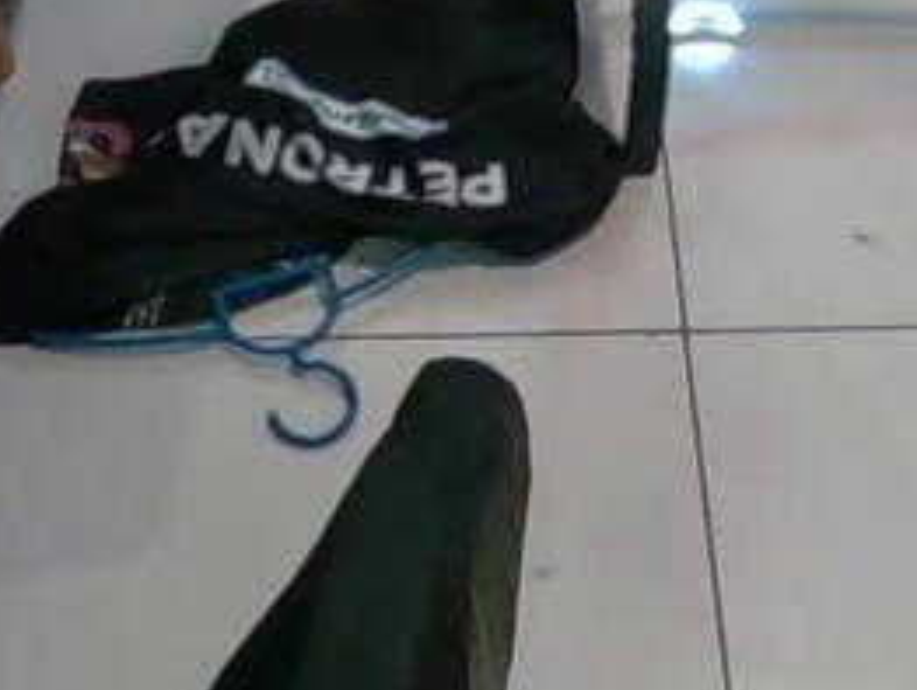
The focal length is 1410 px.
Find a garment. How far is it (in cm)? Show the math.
Position in the image: (390, 103)
Endpoints: (41, 193), (570, 90)
Size in pixels = sqrt((570 - 41)**2 + (193 - 90)**2) = 539 px
True size ~ 33.7 cm
Distance = focal length * true size / size in pixels = 1410 * 33.7 / 539 = 88.2 cm
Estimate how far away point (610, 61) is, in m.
1.000
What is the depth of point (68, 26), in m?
0.965
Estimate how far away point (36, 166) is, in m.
0.899
